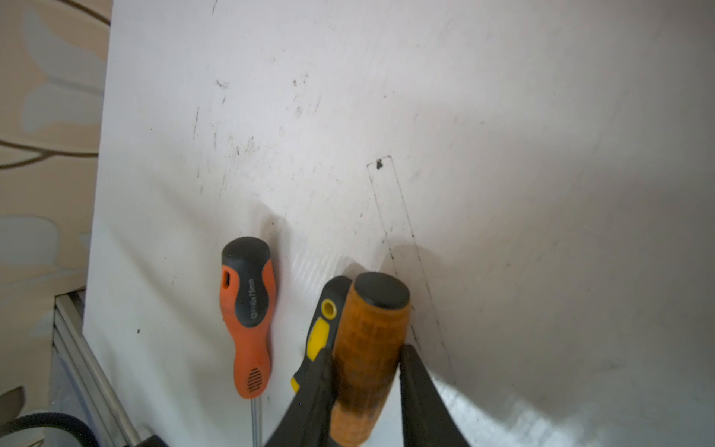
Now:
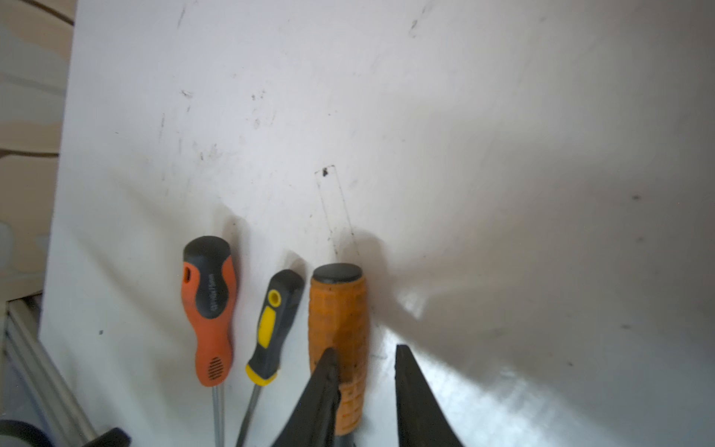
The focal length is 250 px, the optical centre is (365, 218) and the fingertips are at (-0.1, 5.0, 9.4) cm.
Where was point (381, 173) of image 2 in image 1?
[450, 163]
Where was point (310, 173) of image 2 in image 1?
[361, 165]
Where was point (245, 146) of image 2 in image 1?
[286, 138]
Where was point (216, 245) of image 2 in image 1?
[256, 247]
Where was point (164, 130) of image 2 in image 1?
[199, 125]
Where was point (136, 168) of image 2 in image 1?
[171, 165]
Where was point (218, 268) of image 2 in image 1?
[258, 273]
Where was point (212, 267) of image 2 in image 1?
[252, 272]
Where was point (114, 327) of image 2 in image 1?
[151, 327]
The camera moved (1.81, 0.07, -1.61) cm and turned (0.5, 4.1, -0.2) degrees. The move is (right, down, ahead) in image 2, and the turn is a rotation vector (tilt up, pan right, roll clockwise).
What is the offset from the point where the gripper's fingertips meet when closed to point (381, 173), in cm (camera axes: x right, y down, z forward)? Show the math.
In image 1: (450, 163)
Lens distortion: small
Corrected for the turn = (450, 163) rotated by (-0.5, -4.1, 0.2) degrees = (431, 167)
Parallax in x = 431 − 381 = 50 px
Pixels from centre = 431 − 365 = 66 px
Depth = (focal length × move right − pixels from centre × move ahead) / parallax = (250 × 1.81 − 66 × (-1.61)) / 50 = (452.5 − (-106.26)) / 50 = 558.76 / 50 = 11.2 cm
Right of the camera = (x − centre x) × depth / focal length = (381 − 365) × 11.2 / 250 = 0.7 cm
Down from the camera = (y − centre y) × depth / focal length = (173 − 218) × 11.2 / 250 = -2.0 cm
Offset = (right, down, depth) − fingertips = (0.7, -2.0, 11.2) − (-0.1, 5.0, 9.4) = (0.8, -7.0, 1.8) cm
Between the fingers? no
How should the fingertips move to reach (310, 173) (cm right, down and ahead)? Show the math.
In image 1: (361, 165)
Lens distortion: small
Corrected for the turn = (361, 165) rotated by (-0.5, -4.1, 0.2) degrees = (343, 167)
Parallax in x = 343 − 310 = 33 px
Pixels from centre = 343 − 365 = -22 px
Depth = (focal length × move right − pixels from centre × move ahead) / parallax = (250 × 1.81 − (-22) × (-1.61)) / 33 = (452.5 − 35.42) / 33 = 417.08 / 33 = 12.6 cm
Right of the camera ≈ -2.8 cm
Down from the camera ≈ -2.1 cm
Offset = (right, down, depth) − fingertips = (-2.8, -2.1, 12.6) − (-0.1, 5.0, 9.4) = (-2.7, -7.1, 3.2) cm
Between the fingers? no
